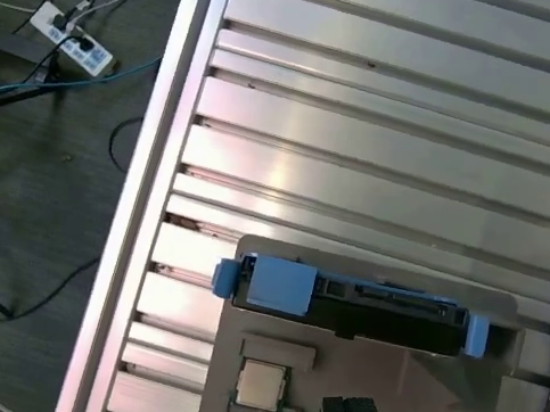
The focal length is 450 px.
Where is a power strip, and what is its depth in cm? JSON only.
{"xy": [97, 60], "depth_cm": 117.9}
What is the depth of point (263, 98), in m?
0.36
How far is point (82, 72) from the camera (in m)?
1.19
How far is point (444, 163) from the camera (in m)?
0.35
